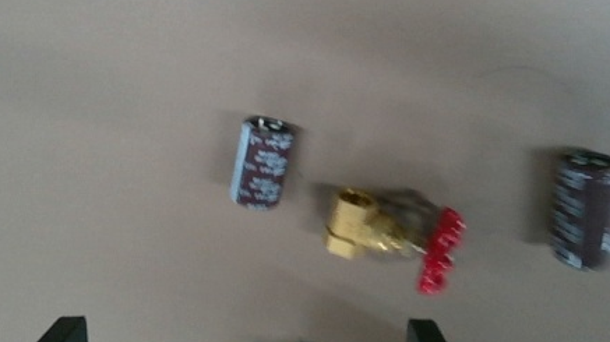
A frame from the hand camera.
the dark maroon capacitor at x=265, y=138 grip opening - 2.8 cm
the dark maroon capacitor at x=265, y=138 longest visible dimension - 5.3 cm
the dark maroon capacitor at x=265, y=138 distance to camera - 29.4 cm
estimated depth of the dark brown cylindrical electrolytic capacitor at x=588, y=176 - 28.8 cm
